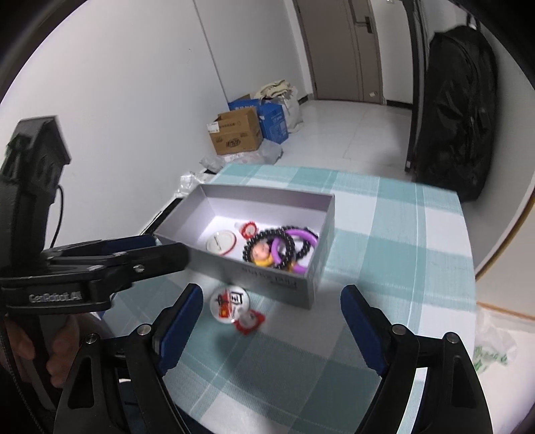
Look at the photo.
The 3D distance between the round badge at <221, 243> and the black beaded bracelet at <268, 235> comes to 8.2 cm.
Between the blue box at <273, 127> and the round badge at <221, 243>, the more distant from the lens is the blue box.
